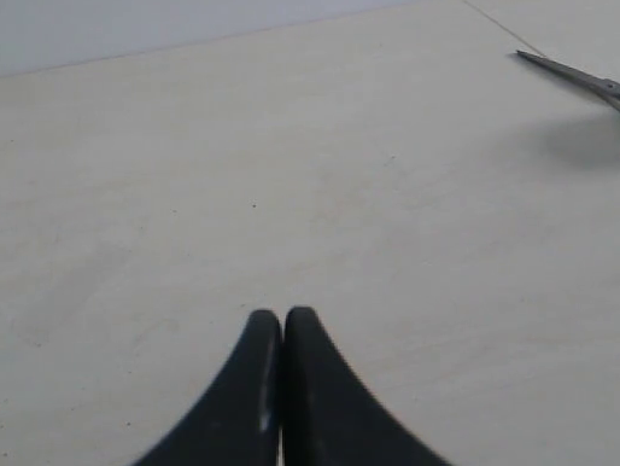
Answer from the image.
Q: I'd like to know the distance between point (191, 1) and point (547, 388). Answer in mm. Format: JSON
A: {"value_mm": 517}
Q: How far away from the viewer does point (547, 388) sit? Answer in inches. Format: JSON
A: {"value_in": 12.1}
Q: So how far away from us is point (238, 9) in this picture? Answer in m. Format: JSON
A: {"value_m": 0.645}
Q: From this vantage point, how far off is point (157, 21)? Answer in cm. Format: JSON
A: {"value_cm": 63.0}
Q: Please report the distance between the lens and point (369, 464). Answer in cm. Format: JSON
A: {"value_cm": 6.9}
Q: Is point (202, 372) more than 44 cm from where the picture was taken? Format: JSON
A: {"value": false}
